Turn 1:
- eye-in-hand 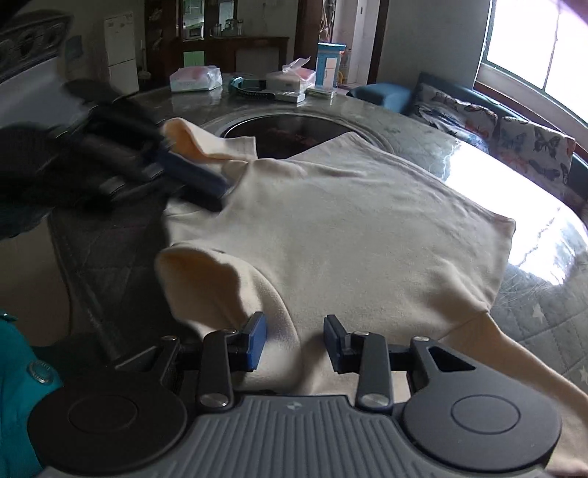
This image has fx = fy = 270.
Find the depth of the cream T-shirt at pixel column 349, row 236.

230 mm

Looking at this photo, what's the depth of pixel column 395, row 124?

489 mm

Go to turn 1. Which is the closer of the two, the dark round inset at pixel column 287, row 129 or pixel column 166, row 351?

pixel column 166, row 351

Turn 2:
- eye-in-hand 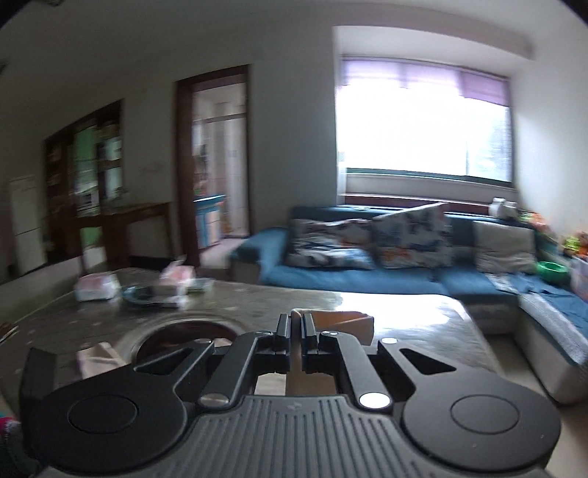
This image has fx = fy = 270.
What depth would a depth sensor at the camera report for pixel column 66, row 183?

3061 mm

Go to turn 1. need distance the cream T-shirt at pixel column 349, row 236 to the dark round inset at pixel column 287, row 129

269 mm

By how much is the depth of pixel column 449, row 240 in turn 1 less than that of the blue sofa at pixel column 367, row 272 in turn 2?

1505 mm

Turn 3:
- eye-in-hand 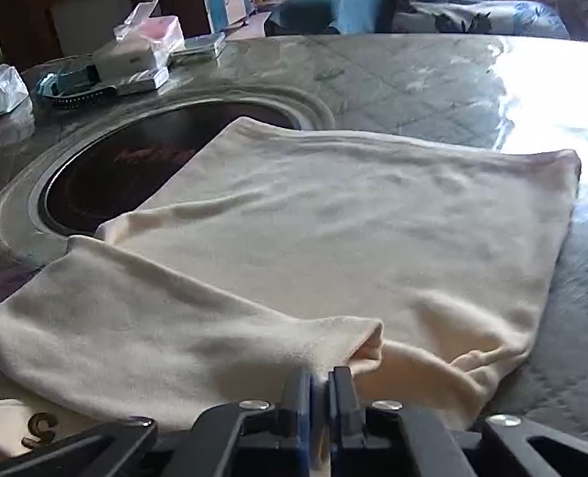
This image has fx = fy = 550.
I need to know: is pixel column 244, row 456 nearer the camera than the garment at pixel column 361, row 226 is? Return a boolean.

true

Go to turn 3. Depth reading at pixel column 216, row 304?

258 mm

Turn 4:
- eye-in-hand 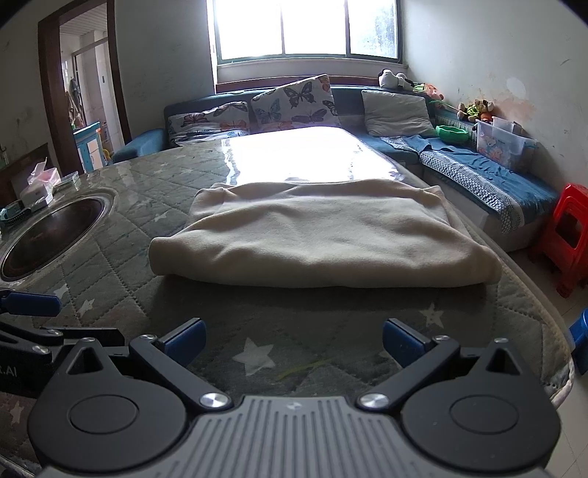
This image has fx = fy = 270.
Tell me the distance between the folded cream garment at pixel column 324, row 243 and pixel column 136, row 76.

2338 mm

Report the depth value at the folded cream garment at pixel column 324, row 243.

215 mm

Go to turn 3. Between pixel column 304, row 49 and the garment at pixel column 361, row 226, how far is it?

412 mm

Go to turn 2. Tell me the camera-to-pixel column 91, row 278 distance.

653 mm

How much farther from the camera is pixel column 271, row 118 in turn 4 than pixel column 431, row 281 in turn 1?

1596 mm

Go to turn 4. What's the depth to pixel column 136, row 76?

1553 mm

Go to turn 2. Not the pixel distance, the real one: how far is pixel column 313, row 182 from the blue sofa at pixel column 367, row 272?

935 mm

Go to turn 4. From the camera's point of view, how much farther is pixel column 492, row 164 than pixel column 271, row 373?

1177 mm

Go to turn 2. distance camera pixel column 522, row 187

2118 mm

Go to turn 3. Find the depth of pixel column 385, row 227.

314 mm

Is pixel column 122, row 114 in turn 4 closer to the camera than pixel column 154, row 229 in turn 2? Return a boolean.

true

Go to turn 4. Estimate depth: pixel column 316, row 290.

202 mm

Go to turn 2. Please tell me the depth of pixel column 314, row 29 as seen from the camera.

1793 mm

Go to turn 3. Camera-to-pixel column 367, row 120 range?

451 mm

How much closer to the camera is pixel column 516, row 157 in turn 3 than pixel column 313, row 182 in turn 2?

1891 mm

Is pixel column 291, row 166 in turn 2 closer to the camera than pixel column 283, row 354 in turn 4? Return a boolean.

false

